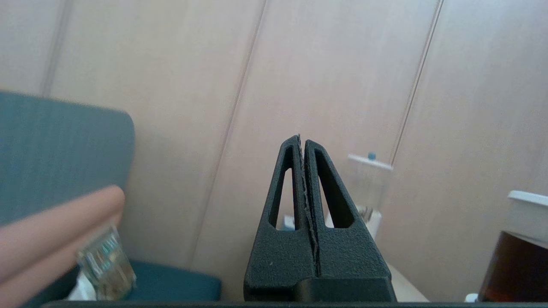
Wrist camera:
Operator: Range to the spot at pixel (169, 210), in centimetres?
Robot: 145.3
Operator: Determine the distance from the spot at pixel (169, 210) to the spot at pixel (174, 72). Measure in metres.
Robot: 0.697
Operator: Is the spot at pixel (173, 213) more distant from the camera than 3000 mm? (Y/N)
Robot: N
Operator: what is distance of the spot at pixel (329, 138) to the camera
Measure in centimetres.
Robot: 141.0
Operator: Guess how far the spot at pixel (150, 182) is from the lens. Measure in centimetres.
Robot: 142.3
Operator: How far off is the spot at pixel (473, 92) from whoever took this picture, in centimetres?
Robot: 136.1
